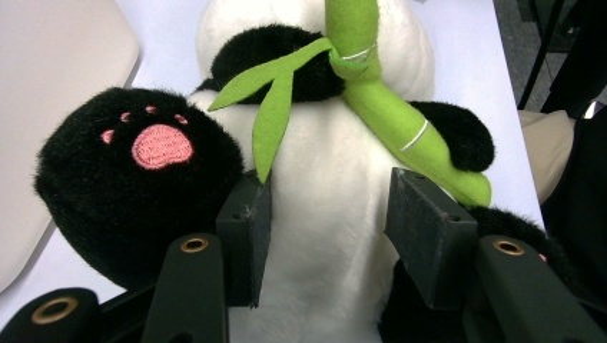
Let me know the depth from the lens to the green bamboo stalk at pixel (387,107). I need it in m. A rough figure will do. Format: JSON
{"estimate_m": 0.12}
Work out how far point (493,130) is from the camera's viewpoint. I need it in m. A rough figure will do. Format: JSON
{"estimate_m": 0.23}
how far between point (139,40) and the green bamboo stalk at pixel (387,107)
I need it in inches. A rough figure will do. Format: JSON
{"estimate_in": 11}
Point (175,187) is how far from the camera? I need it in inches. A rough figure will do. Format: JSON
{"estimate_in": 3}
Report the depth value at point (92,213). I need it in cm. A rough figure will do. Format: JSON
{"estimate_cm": 7}
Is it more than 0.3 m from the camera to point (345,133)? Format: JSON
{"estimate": false}
